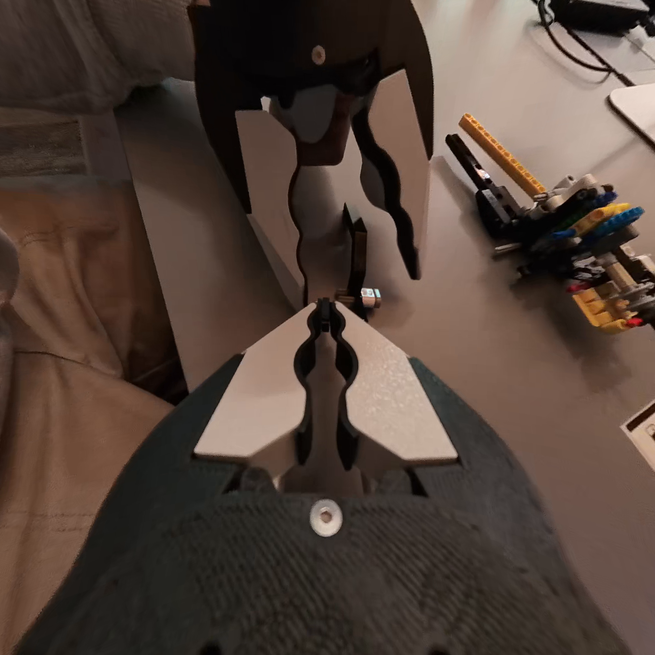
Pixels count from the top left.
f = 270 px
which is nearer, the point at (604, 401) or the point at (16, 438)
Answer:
The point at (16, 438).
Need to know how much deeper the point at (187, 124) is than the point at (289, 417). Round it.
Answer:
Just about 14 cm.
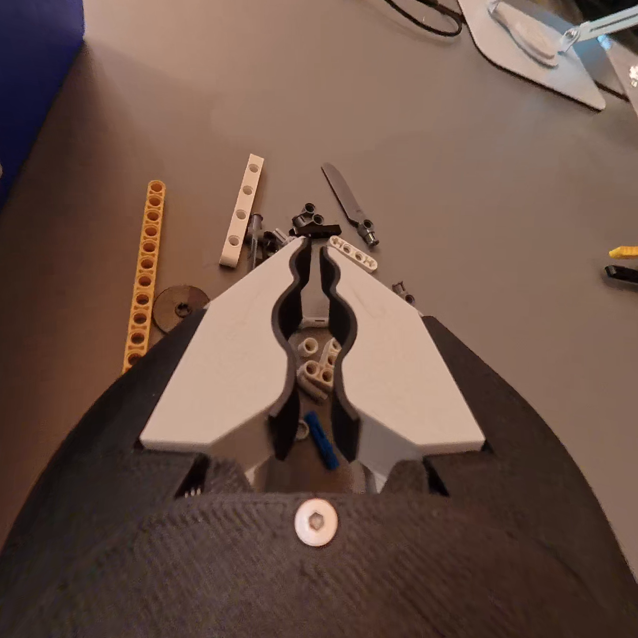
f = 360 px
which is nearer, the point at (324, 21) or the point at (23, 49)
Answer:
The point at (23, 49).
